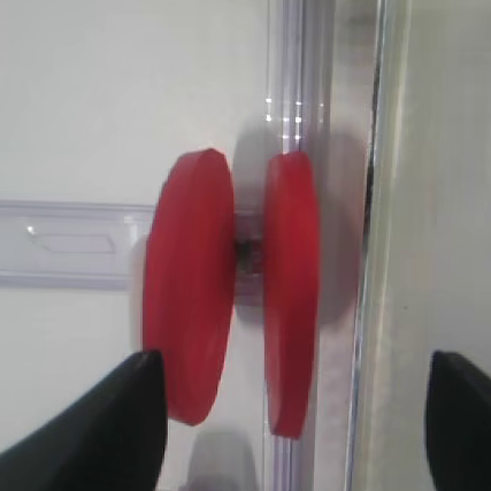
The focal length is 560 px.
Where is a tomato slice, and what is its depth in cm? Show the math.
Position in the image: (191, 258)
Edge pixels: (179, 419), (198, 152)
Apparent size = √((198 - 179)² + (419 - 152)²) = 268 px
True size ≈ 7.2 cm
Distance = focal length × true size / apparent size = 560 × 7.2 / 268 = 15.0 cm
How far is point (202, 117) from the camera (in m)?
0.20
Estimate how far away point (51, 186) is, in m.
0.21
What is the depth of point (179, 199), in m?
0.14
